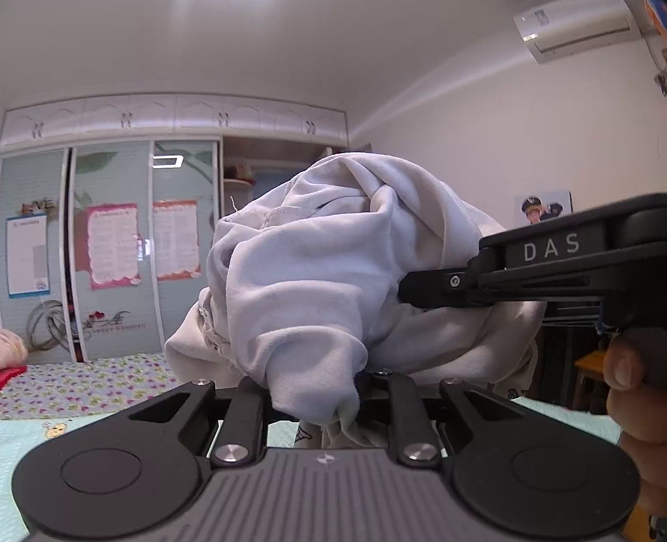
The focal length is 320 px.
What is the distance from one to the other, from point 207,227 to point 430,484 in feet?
8.714

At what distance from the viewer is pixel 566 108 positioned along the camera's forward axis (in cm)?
128.3

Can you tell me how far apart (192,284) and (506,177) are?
2387 mm

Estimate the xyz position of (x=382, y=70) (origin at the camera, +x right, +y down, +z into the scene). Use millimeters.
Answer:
(433, -1745, 2382)

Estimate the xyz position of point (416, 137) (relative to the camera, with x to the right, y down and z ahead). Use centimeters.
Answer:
(65.8, -105.9, 234.1)

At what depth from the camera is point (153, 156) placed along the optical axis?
2.180 m

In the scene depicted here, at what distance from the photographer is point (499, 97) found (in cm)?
164.8

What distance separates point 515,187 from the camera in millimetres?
1690

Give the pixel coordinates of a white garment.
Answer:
[330,269]

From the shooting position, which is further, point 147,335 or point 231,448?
point 147,335

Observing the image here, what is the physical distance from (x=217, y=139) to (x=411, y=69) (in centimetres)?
172.2

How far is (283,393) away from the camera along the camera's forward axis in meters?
0.090

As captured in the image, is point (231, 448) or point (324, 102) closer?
point (231, 448)

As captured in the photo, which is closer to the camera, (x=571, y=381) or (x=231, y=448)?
(x=231, y=448)

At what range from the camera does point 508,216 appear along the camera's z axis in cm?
175.8

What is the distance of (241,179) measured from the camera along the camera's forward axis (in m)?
2.714

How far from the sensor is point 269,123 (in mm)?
2669

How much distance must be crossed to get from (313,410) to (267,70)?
281.2 centimetres
